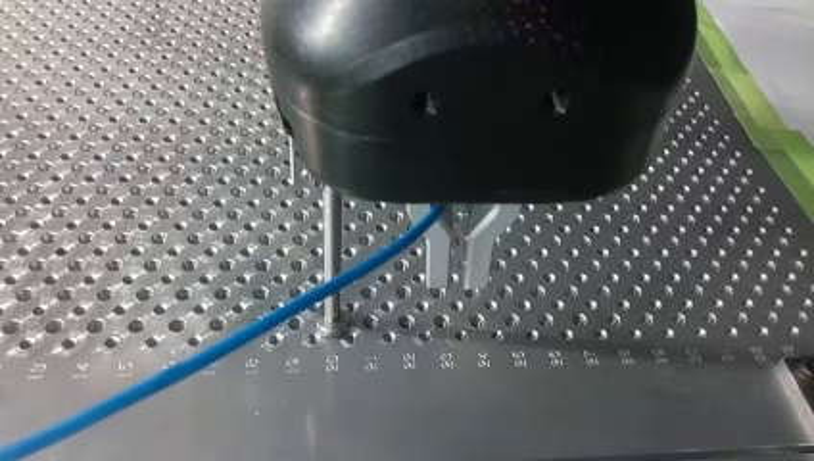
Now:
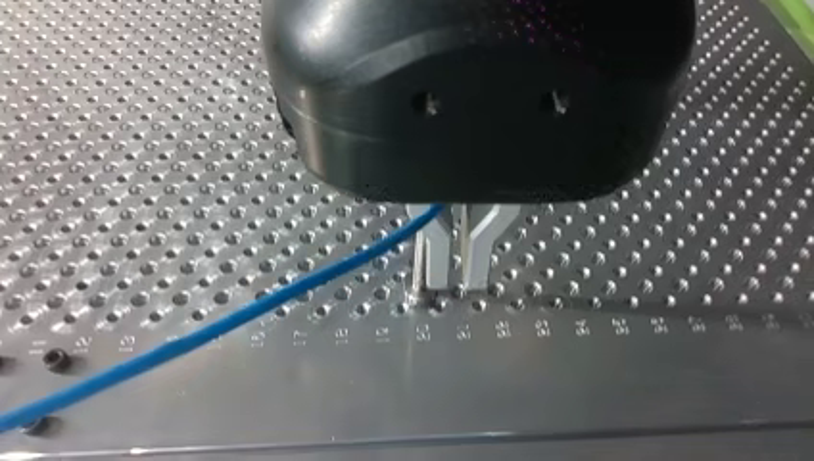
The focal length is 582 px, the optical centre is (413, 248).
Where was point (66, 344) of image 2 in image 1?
[20, 371]
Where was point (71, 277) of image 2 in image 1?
[28, 302]
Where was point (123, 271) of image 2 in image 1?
[81, 296]
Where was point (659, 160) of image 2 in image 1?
hidden
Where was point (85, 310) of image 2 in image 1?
[41, 336]
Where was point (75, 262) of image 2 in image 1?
[32, 286]
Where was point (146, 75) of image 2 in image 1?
[115, 78]
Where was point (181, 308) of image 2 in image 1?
[136, 335]
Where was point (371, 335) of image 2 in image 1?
[320, 368]
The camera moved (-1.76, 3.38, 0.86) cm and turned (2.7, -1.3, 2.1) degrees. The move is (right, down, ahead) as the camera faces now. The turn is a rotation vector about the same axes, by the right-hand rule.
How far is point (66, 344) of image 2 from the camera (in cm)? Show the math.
Same point in image 1: (20, 371)
Lens distortion: small
With the camera's turn undone = (20, 371) rotated by (-2.7, 1.3, -2.1) degrees = (40, 412)
Shift in y = 412 - 344 = 68 px
Pixels from centre = 412 - 248 = 164 px
Depth = (focal length * move down - pixels from centre * move ahead) / shift = (582 * 3.38 - 164 * 0.86) / 68 = (1967.16 - 141.04) / 68 = 1826.12 / 68 = 26.9 cm
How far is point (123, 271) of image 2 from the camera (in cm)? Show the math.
Same point in image 1: (81, 296)
Lens distortion: small
With the camera's turn undone = (81, 296) rotated by (-2.7, 1.3, -2.1) degrees = (99, 335)
Shift in y = 335 - 271 = 64 px
Pixels from centre = 335 - 248 = 87 px
Depth = (focal length * move down - pixels from centre * move ahead) / shift = (582 * 3.38 - 87 * 0.86) / 64 = (1967.16 - 74.82) / 64 = 1892.34 / 64 = 29.6 cm
